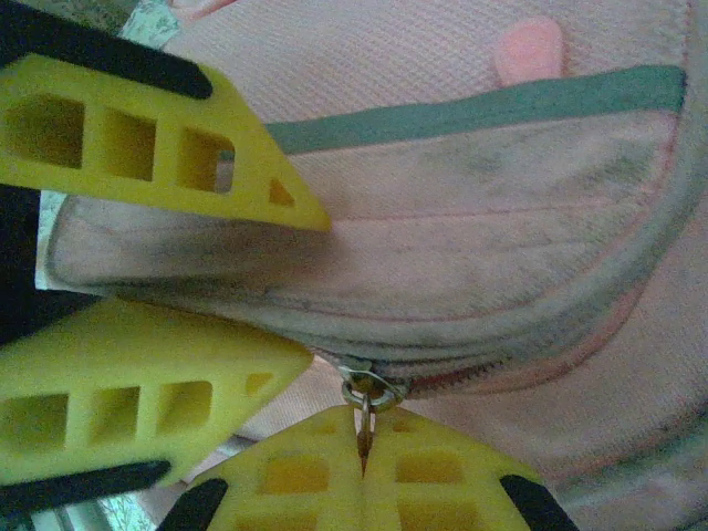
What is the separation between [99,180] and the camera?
67 mm

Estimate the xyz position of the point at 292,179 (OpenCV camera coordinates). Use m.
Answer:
(-0.013, -0.017, 0.085)

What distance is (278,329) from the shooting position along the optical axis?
0.091 m

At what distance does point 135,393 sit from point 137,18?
568 mm

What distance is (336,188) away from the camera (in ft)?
0.374

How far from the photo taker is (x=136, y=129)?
0.244 feet

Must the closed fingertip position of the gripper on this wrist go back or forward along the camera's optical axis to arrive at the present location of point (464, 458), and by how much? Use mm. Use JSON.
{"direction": "back", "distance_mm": 25}

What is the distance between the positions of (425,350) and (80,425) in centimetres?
6.2

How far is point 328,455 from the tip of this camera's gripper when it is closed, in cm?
2.4

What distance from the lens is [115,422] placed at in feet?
0.257

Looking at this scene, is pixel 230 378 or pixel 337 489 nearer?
pixel 337 489

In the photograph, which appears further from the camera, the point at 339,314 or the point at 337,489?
the point at 339,314

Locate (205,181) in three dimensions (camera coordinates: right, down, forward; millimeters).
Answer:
(-29, -16, 83)

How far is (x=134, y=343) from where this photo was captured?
0.261 feet

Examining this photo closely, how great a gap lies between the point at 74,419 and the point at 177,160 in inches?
1.85

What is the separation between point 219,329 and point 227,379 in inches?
0.54

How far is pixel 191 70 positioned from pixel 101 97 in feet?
0.049

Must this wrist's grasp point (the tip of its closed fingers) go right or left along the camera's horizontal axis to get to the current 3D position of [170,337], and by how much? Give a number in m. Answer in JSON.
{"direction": "left", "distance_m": 0.038}

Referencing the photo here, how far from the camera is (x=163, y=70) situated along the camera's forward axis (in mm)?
70

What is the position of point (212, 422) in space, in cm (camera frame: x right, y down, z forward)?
(-2.8, 3.1, 8.4)

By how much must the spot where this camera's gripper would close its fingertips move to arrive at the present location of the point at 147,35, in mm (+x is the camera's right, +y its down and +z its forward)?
(-233, -289, 380)

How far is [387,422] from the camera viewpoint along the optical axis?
82 mm

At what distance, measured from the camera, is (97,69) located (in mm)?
66

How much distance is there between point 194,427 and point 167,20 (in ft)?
1.666

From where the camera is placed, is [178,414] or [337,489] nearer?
[337,489]
